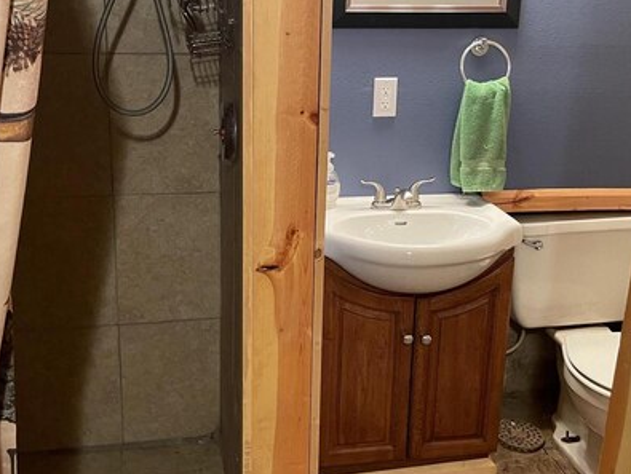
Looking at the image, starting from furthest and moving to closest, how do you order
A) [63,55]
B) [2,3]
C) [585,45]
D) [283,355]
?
[585,45]
[63,55]
[283,355]
[2,3]

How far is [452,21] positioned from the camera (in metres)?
2.37

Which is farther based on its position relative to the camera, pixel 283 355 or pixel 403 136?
pixel 403 136

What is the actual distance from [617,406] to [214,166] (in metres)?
1.54

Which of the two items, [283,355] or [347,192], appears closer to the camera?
[283,355]

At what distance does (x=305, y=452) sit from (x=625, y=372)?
2.35 feet

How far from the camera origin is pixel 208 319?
247 centimetres

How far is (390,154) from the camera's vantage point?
2470 mm

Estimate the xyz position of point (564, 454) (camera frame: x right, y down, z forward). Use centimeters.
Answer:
(83, 72, 264)

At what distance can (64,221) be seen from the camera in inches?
89.3

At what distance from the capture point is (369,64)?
7.78 ft

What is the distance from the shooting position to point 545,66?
98.3 inches

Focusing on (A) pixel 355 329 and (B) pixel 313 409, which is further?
(A) pixel 355 329

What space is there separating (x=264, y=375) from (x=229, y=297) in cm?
76

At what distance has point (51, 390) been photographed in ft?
7.98

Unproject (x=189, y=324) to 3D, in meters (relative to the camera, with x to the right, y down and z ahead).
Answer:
(-0.40, 0.28, 2.46)

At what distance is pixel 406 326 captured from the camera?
7.44 ft

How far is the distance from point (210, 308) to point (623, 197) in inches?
56.3

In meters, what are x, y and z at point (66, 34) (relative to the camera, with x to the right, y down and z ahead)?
(-0.70, -0.57, 2.11)

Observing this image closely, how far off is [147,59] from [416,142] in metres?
0.88

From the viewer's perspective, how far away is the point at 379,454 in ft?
7.90

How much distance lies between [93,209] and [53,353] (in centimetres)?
48

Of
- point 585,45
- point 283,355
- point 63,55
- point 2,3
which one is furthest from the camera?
point 585,45
